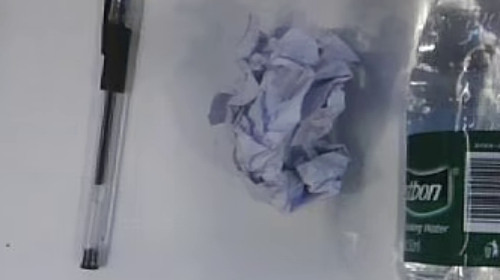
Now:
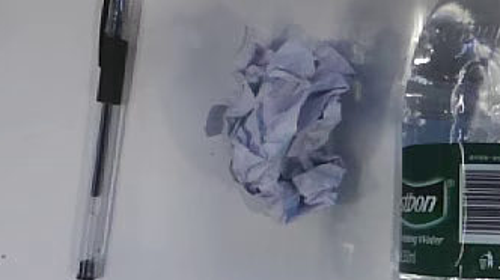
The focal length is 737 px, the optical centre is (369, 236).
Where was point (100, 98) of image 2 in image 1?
[103, 86]
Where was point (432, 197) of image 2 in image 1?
[437, 186]
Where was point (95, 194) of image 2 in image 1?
[99, 182]
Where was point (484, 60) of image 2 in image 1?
[489, 48]
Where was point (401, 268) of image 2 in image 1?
[405, 257]
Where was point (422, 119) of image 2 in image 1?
[427, 107]
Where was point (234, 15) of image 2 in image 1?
[237, 2]
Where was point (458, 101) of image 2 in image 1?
[463, 89]
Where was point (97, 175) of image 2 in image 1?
[100, 163]
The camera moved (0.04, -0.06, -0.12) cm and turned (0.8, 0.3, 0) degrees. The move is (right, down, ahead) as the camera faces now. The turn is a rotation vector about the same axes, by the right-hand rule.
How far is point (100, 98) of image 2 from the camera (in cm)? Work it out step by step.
Same point in image 1: (103, 86)
Lens distortion: small
Corrected for the turn = (103, 86) rotated by (-0.8, -0.3, 0) degrees = (99, 96)
Shift in y = 96 − 98 = -2 px, too small to triangulate
Depth by eye ≈ 34.3 cm
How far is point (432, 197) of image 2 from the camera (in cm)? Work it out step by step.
Same point in image 1: (437, 186)
Lens distortion: small
Corrected for the turn = (437, 186) rotated by (-0.8, -0.3, 0) degrees = (433, 196)
Shift in x = 433 − 432 = 1 px, too small to triangulate
Depth by eye ≈ 29.6 cm
